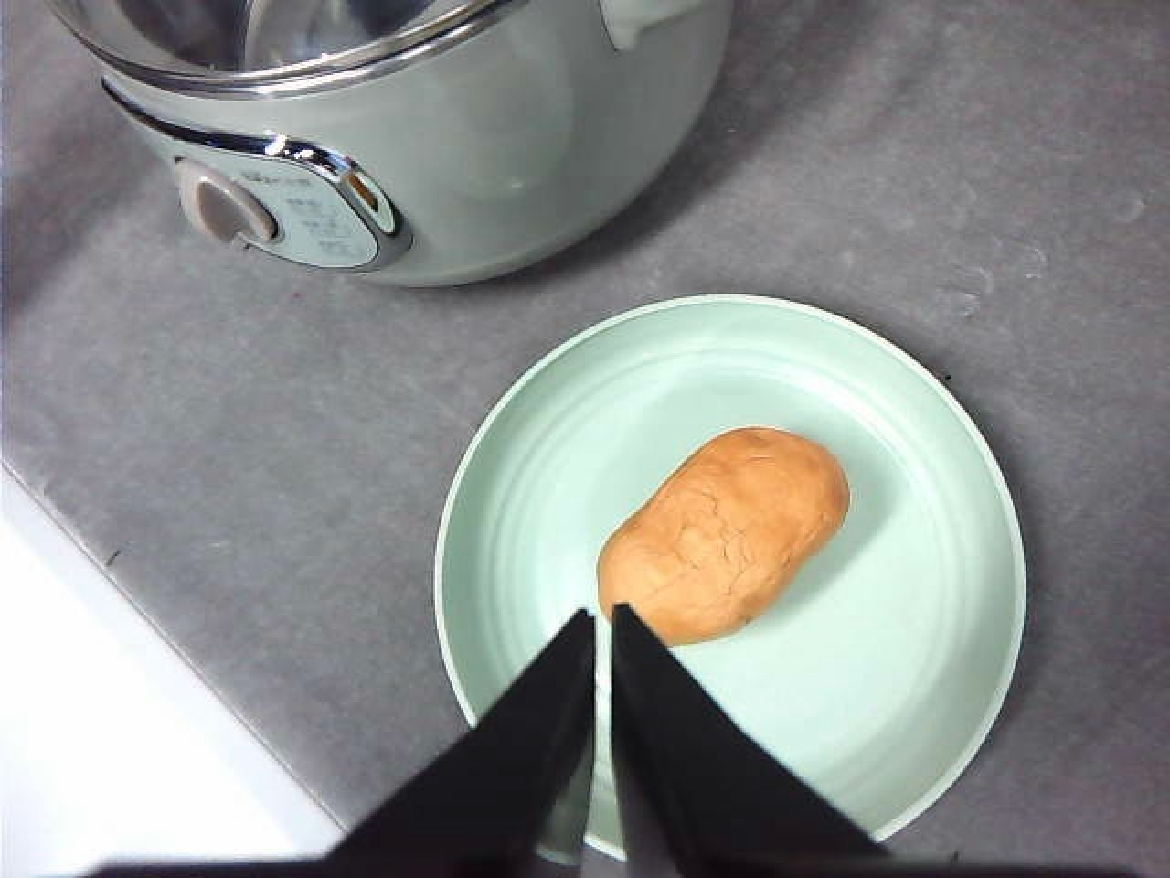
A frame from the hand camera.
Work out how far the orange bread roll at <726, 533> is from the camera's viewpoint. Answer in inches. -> Around 10.0 inches.
